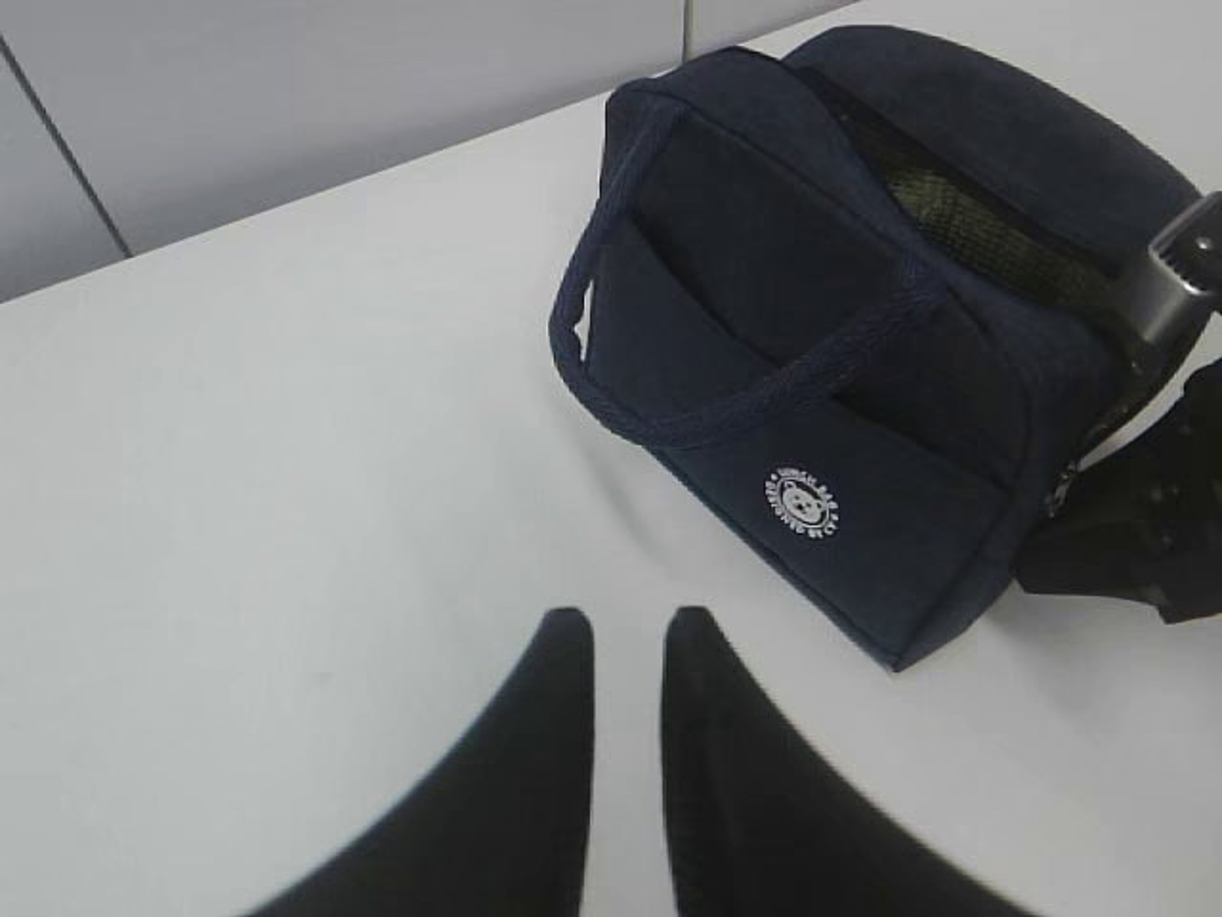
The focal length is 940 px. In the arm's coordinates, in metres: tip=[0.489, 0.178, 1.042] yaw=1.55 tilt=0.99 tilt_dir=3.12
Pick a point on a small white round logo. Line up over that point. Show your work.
Small white round logo: at (808, 505)
Where the gripper would land: below the image
Error right in the image ≈ 0.078 m
Error up in the image ≈ 0.153 m
Image right, in the arm's axes = (cos(yaw), sin(yaw)) = (cos(1.55), sin(1.55)) = (0.021, 1.000)
Image up, in the arm's axes = (-sin(yaw), cos(yaw)) = (-1.000, 0.021)
Move = error right × image right + error up × image up = 0.078 × (0.021, 1.000) + 0.153 × (-1.000, 0.021) = (-0.151, 0.081) m
Goal = tip + move = (0.489, 0.178) + (-0.151, 0.081) = (0.338, 0.259) m
Distance to move = √((-0.151)² + 0.081²) = 0.171 m
Lined up before moving (within 0.02 m)? 0.171 ≥ 0.02, so no
